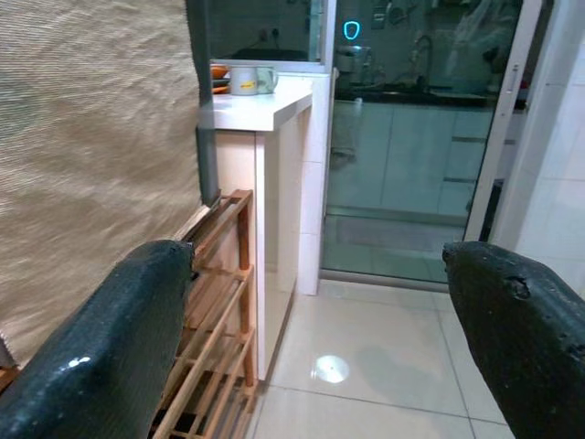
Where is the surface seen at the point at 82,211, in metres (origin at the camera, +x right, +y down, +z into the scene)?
(-0.166, 0.000, 0.299)

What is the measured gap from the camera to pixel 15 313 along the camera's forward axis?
9.96 inches

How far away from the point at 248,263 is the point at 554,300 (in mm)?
744

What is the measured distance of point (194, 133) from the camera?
1.586 ft

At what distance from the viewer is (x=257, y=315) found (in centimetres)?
85.1

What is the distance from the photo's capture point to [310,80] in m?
1.031

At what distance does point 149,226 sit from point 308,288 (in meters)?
0.962

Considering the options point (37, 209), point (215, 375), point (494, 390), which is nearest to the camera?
point (494, 390)

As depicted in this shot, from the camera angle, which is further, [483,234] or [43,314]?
[483,234]

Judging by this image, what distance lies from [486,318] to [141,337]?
7.2 cm

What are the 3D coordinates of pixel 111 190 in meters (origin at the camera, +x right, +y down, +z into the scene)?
(-0.158, -0.019, 0.329)

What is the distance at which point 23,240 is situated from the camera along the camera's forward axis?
9.92 inches

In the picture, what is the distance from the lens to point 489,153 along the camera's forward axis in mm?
1118

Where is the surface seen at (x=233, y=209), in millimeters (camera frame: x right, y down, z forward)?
(-96, -3, 652)

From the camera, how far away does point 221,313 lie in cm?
72.8

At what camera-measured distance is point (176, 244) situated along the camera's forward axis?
9.4cm

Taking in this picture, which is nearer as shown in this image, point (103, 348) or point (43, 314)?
point (103, 348)

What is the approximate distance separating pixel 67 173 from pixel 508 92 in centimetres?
115.9

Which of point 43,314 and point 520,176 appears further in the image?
point 520,176

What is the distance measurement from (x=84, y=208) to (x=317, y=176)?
875 millimetres

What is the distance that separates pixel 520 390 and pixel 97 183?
322mm

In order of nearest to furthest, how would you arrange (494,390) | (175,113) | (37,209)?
(494,390)
(37,209)
(175,113)

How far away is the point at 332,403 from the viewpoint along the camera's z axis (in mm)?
939
